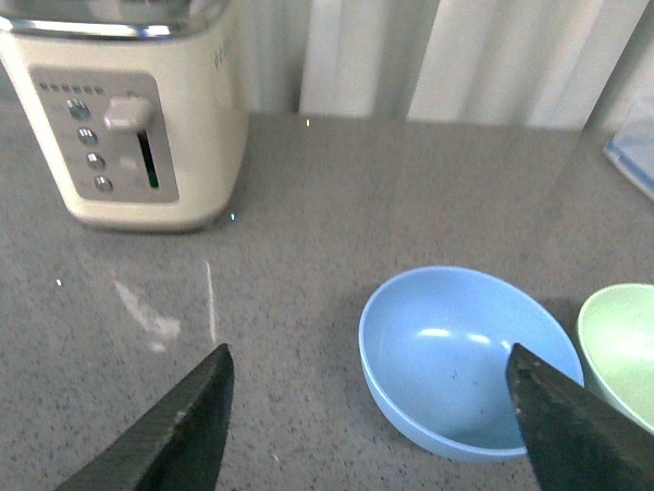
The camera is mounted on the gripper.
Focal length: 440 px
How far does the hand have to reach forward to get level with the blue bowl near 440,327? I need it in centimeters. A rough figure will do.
approximately 18 centimeters

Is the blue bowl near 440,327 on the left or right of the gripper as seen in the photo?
right

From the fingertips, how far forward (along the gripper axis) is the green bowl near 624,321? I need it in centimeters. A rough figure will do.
approximately 18 centimeters

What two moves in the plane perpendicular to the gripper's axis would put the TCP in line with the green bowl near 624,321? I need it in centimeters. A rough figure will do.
22 centimeters to the right and 13 centimeters down

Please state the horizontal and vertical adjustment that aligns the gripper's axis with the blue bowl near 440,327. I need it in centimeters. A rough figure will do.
8 centimeters to the right and 13 centimeters down

